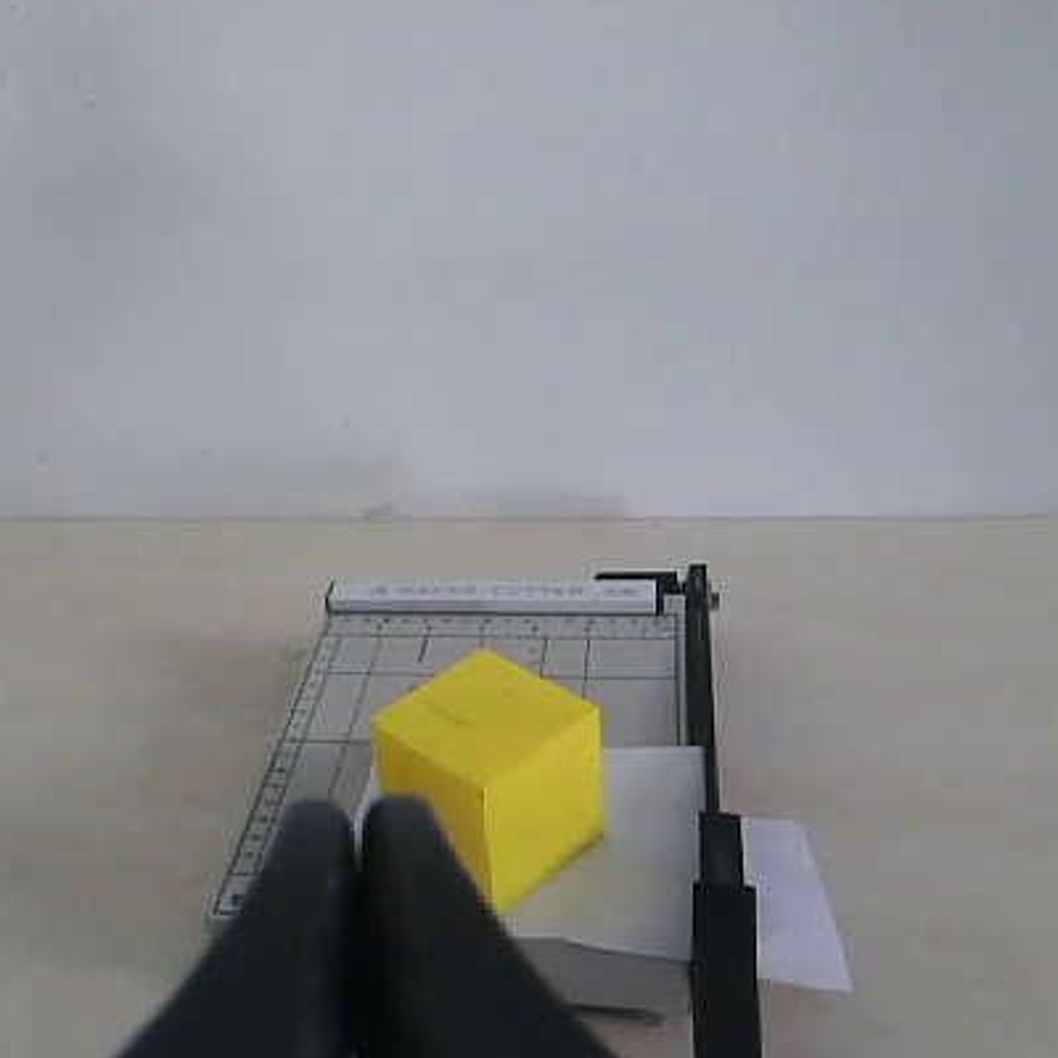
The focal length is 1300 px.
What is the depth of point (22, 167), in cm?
75.2
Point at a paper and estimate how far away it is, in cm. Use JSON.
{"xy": [620, 900], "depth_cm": 47.3}
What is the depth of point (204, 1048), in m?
0.077
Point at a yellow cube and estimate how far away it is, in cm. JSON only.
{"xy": [490, 741], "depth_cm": 46.6}
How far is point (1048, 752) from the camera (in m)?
0.562
